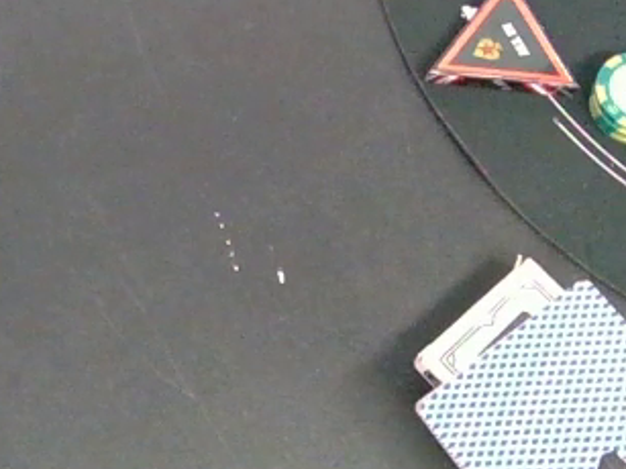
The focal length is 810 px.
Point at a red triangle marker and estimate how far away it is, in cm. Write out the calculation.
Position in the image: (506, 47)
Edge pixels: (457, 81), (542, 29)
Apparent size = sqrt((542 - 457)^2 + (81 - 29)^2) = 100 px
Physical size: about 4.7 cm
Depth = focal length * physical size / apparent size = 810 * 4.7 / 100 = 38.1 cm
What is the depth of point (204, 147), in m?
0.380
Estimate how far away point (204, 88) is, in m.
0.391
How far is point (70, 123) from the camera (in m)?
0.389
